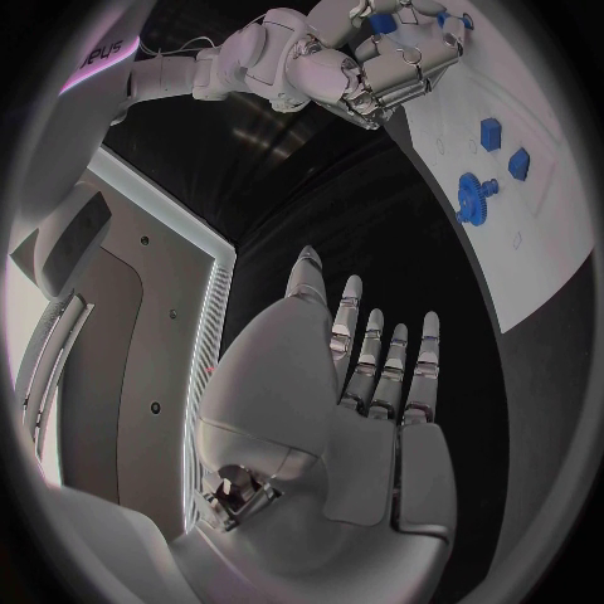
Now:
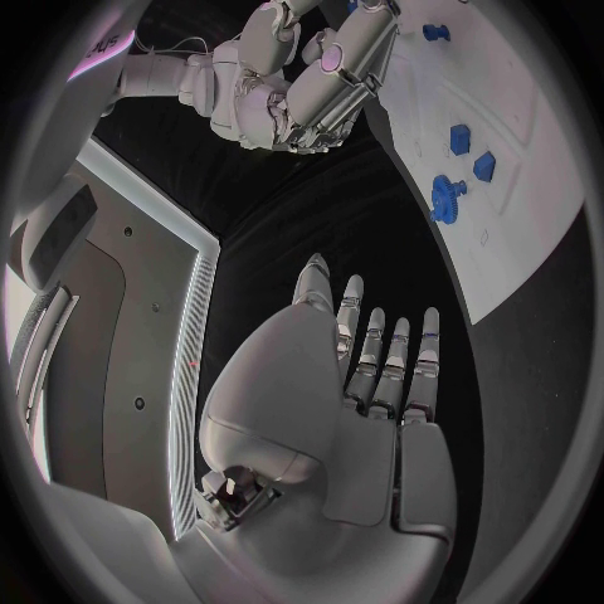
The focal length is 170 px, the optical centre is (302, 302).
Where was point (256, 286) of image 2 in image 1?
[272, 293]
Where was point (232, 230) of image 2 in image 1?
[247, 237]
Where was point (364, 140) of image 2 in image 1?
[378, 141]
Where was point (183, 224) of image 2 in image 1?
[199, 232]
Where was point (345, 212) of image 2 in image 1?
[362, 216]
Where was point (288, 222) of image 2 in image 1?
[304, 228]
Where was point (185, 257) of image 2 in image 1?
[202, 265]
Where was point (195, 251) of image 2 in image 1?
[211, 258]
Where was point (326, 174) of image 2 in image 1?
[341, 178]
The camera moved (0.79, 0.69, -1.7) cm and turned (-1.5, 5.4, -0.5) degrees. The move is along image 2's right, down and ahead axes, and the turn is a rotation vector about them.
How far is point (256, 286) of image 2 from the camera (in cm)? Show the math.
Match in image 1: (272, 293)
Lens distortion: small
With the camera's turn undone = (272, 293) rotated by (1.5, -5.4, 0.5) degrees = (255, 288)
Parallax in y = 288 - 286 = 2 px, too small to triangulate
Estimated depth ≈ 108.0 cm
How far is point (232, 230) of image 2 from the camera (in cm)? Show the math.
Match in image 1: (247, 237)
Lens distortion: too large to triangulate
Estimated depth ≈ 149.3 cm
